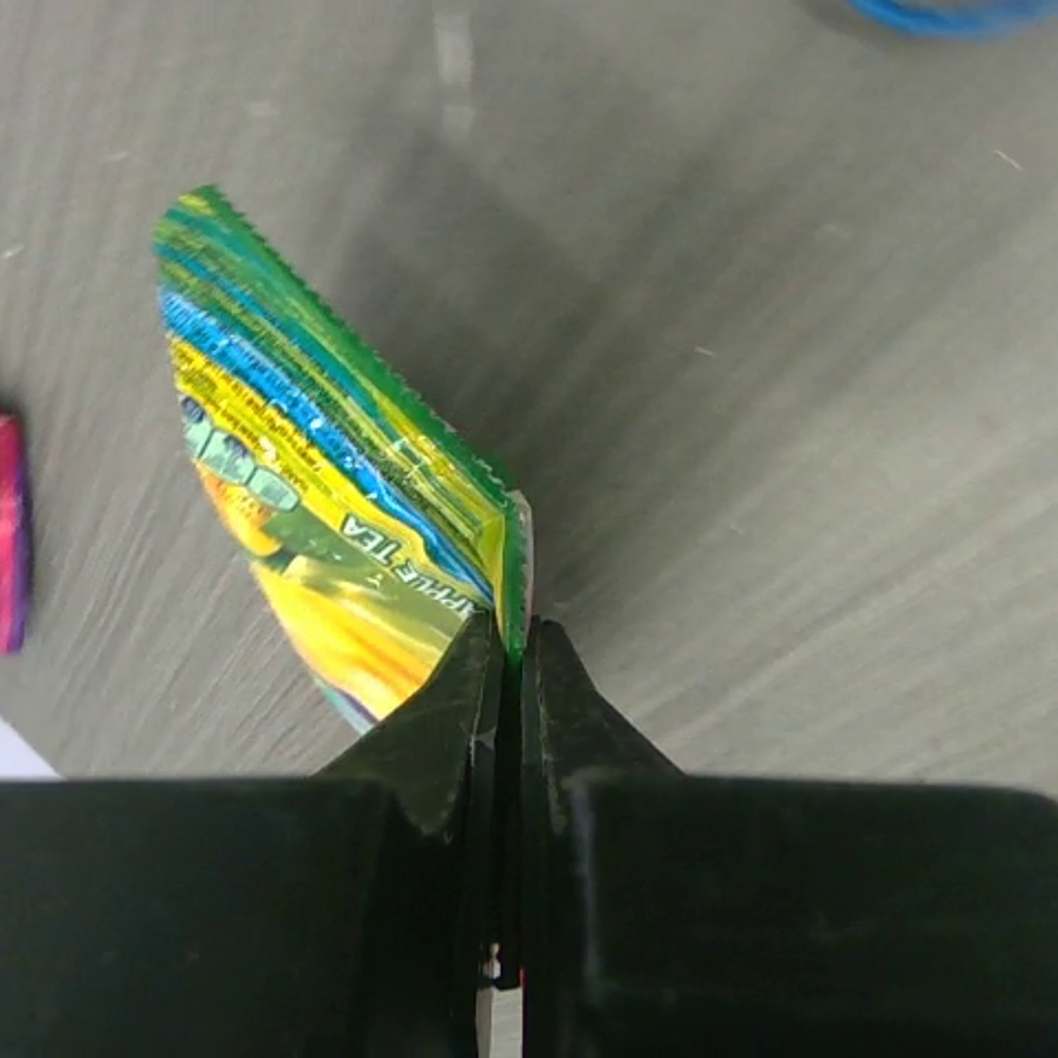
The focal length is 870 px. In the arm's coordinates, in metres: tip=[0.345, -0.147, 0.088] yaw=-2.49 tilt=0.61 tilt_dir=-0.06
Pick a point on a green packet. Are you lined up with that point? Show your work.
Green packet: pixel (378, 530)
Where the gripper would land if lowered straight down: (652, 475)
Error right in the picture ≈ -0.024 m
Error up in the picture ≈ 0.015 m (measured in the arm's xy plane; from this camera angle, the point appears below the landing spot)
Picture right, in the arm's axes = (cos(yaw), sin(yaw)) = (cos(-2.49), sin(-2.49)) = (-0.795, -0.606)
Picture up, in the arm's axes = (-sin(yaw), cos(yaw)) = (0.606, -0.795)
Move = error right × picture right + error up × picture up = -0.024 × (-0.795, -0.606) + 0.015 × (0.606, -0.795) = (0.028, 0.003) m
New position = tip + move = (0.345, -0.147) + (0.028, 0.003) = (0.373, -0.144) m
Length of the move = √(0.028² + 0.003²) = 0.028 m
Lined up (within 0.02 m)? 0.028 ≥ 0.02, so no
